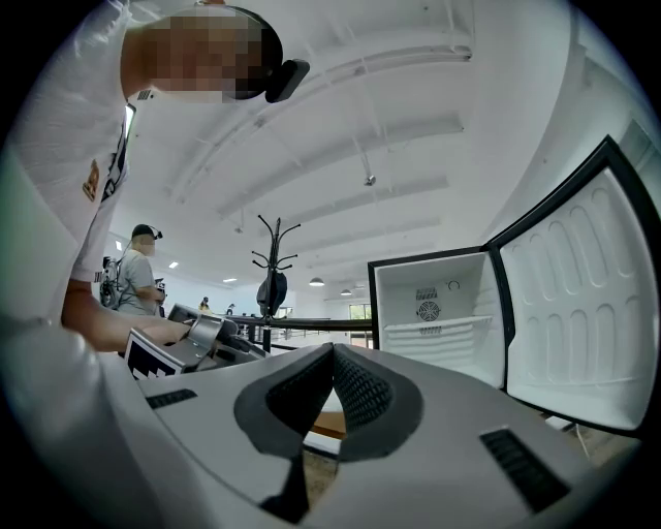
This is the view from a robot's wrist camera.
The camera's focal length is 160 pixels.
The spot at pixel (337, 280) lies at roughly 7.667 m from the camera.
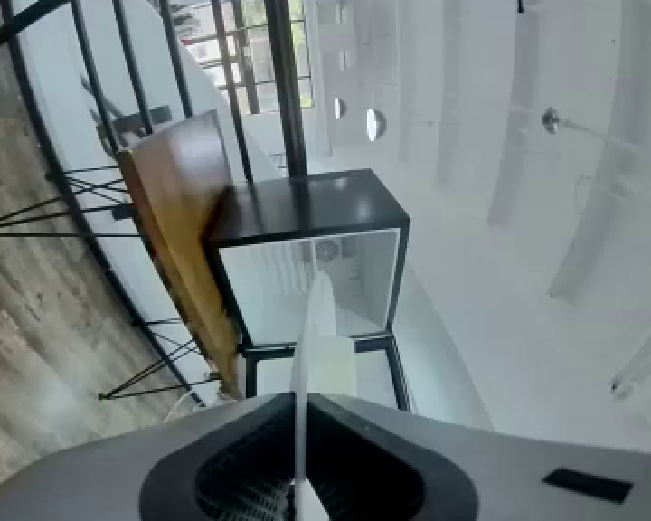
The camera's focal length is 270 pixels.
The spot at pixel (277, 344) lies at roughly 0.933 m from the camera.
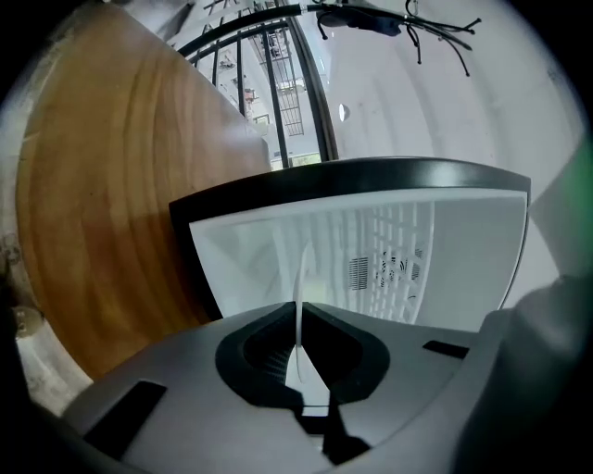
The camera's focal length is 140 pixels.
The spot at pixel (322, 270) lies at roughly 0.350 m from the camera.
